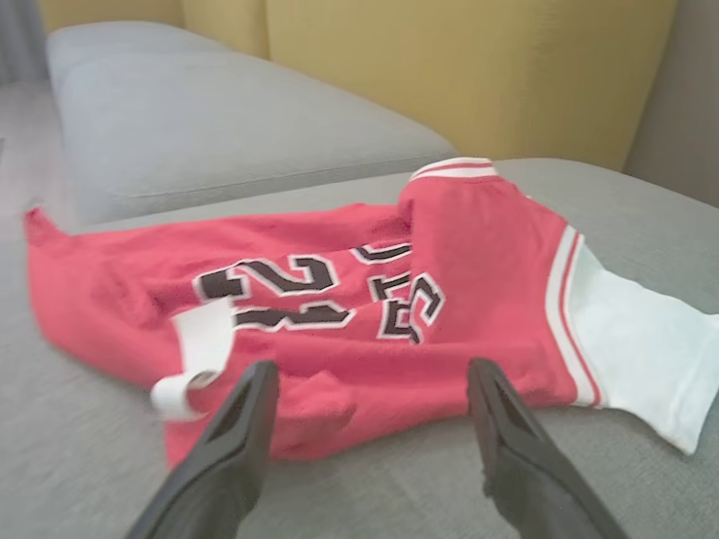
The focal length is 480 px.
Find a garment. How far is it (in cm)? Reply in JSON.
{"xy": [358, 292], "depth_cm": 27.3}
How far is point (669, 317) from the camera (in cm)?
30.2
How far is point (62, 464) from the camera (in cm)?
18.9
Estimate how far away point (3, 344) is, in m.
0.243
